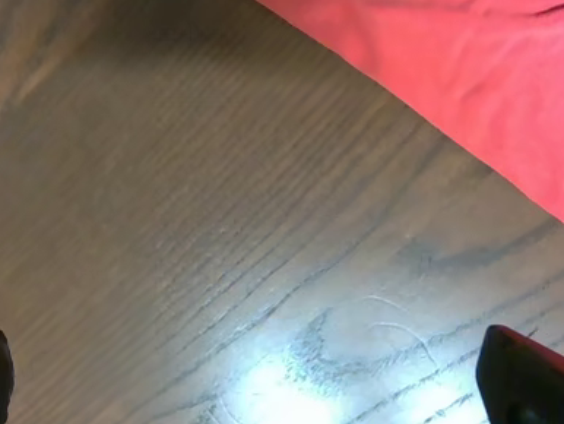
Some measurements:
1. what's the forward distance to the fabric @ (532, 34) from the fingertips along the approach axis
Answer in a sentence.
Moving straight along its axis, the tool tip reaches the level of the fabric @ (532, 34) after 15.1 cm.
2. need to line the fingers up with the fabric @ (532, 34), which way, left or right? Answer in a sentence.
To bring the tool in line with the fabric @ (532, 34), nudge it right.
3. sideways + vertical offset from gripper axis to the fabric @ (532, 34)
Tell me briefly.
Go 13.0 cm to the right and 4.9 cm up.
